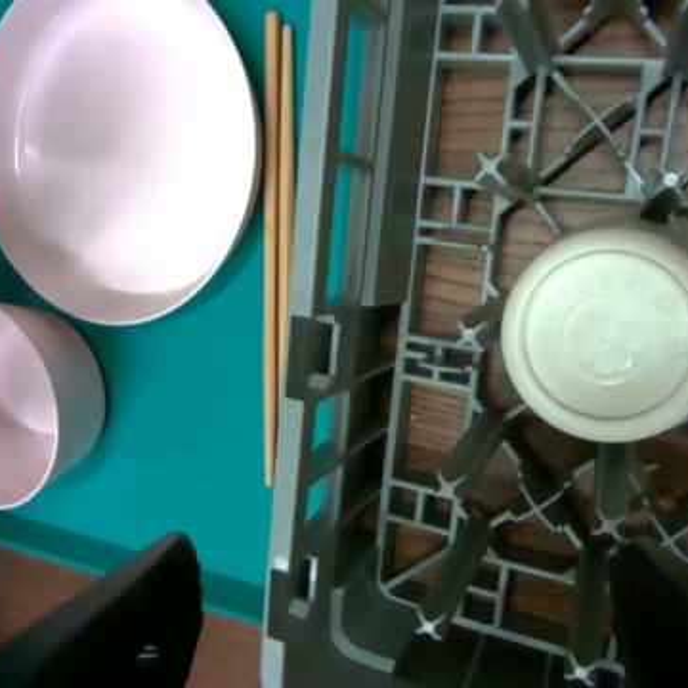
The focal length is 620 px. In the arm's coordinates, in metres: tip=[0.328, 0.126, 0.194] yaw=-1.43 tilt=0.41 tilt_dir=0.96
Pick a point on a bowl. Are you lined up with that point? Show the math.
Bowl: pixel (4, 429)
Where the gripper would land: (541, 356)
Error right in the picture ≈ -0.331 m
Error up in the picture ≈ -0.065 m
Picture right, in the arm's axes = (cos(yaw), sin(yaw)) = (cos(-1.43), sin(-1.43)) = (0.140, -0.990)
Picture up, in the arm's axes = (-sin(yaw), cos(yaw)) = (0.990, 0.140)
Move = error right × picture right + error up × picture up = -0.331 × (0.140, -0.990) + (-0.065) × (0.990, 0.140) = (-0.111, 0.319) m
Goal = tip + move = (0.328, 0.126) + (-0.111, 0.319) = (0.217, 0.445) m
Distance to move = √((-0.111)² + 0.319²) = 0.338 m
Lined up (within 0.02 m)? 0.338 ≥ 0.02, so no
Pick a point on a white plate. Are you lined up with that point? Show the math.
White plate: pixel (115, 113)
Where the gripper would land: (541, 356)
Error right in the picture ≈ -0.232 m
Error up in the picture ≈ 0.121 m
Picture right, in the arm's axes = (cos(yaw), sin(yaw)) = (cos(-1.43), sin(-1.43)) = (0.140, -0.990)
Picture up, in the arm's axes = (-sin(yaw), cos(yaw)) = (0.990, 0.140)
Move = error right × picture right + error up × picture up = -0.232 × (0.140, -0.990) + 0.121 × (0.990, 0.140) = (0.087, 0.247) m
Goal = tip + move = (0.328, 0.126) + (0.087, 0.247) = (0.415, 0.373) m
Distance to move = √(0.087² + 0.247²) = 0.262 m
Lined up (within 0.02 m)? 0.262 ≥ 0.02, so no
